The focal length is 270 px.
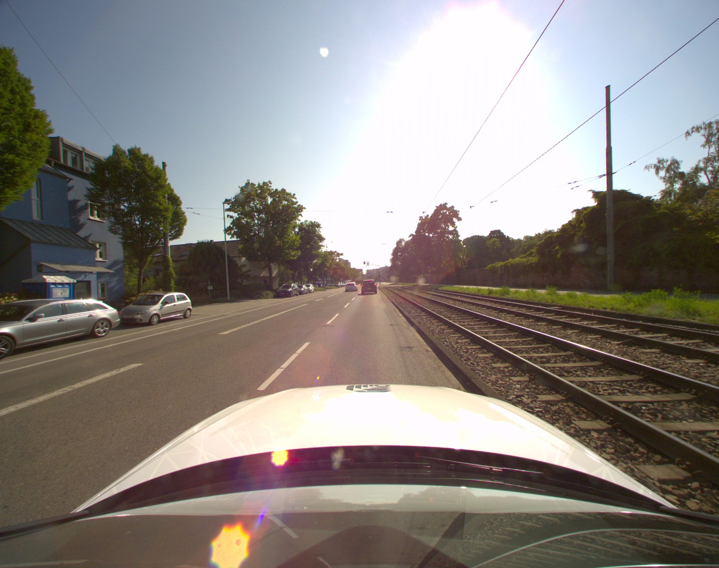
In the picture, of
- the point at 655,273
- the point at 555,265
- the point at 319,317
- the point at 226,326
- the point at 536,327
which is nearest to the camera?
the point at 536,327

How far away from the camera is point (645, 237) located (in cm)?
1463

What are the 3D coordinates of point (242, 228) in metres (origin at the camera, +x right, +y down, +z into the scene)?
(-14.84, -6.40, 32.58)

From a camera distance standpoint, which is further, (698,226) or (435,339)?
(698,226)

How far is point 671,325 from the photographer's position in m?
6.78

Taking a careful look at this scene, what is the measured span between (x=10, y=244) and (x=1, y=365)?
10.8 meters

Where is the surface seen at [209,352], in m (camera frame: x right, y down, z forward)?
(-3.45, 1.53, 5.99)

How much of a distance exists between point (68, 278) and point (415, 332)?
16.4 m

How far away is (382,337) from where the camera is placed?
6.96 meters

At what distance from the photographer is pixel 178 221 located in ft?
67.0

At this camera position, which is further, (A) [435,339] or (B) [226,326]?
(B) [226,326]

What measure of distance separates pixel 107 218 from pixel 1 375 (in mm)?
18566

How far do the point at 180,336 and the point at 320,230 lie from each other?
39.7 meters

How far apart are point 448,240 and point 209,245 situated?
1584 inches

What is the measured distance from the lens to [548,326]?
7573 mm

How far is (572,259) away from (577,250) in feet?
2.89

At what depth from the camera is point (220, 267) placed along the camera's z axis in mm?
29315

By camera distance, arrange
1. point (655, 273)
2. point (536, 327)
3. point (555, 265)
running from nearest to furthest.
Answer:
point (536, 327) → point (655, 273) → point (555, 265)

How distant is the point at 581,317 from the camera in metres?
8.79

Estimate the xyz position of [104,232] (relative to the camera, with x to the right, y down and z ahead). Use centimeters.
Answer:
(-1815, -345, 1876)

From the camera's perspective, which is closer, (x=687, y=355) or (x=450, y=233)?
(x=687, y=355)

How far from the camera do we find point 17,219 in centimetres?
1328

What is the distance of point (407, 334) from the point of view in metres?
7.28
